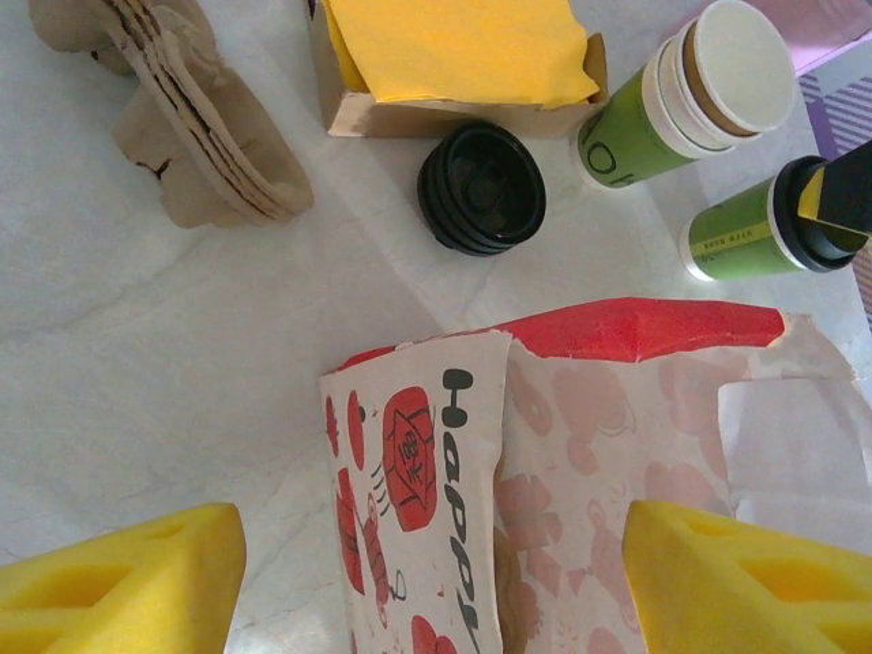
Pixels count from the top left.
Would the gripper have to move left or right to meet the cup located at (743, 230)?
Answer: Right
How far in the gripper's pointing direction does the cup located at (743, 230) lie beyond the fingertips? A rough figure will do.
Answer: About 34 cm
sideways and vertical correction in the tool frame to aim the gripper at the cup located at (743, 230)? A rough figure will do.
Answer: Right by 25 cm, then down by 4 cm
